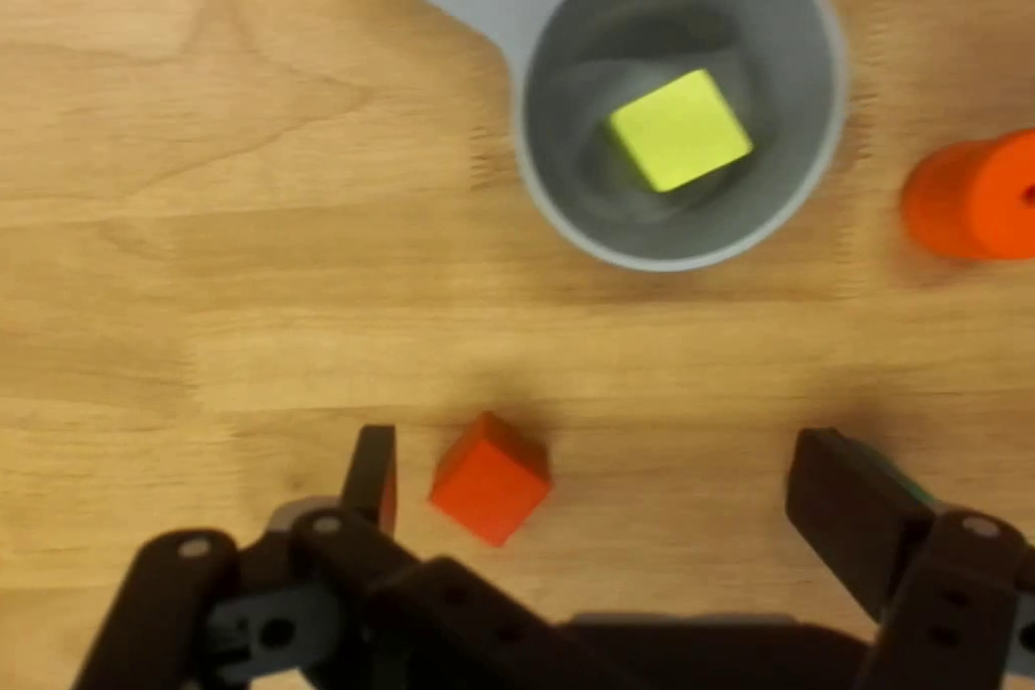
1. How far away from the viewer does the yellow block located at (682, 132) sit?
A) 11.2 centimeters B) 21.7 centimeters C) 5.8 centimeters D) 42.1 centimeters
B
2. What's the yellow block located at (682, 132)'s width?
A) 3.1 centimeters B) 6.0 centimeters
A
